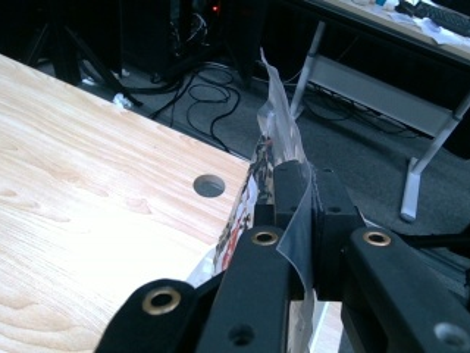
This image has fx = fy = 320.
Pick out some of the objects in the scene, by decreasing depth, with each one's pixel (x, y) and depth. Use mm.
black cable: [367, 116]; 1962 mm
black cable: [225, 91]; 1801 mm
black cable: [172, 86]; 1722 mm
white paper: [428, 27]; 992 mm
white paper: [400, 18]; 981 mm

